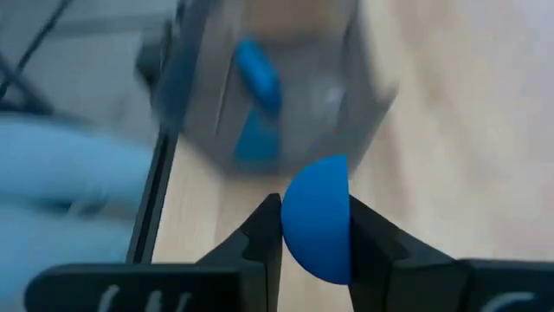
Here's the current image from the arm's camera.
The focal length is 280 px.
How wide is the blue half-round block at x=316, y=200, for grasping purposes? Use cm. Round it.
2 cm.

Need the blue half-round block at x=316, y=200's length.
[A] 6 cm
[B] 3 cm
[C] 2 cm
[B]

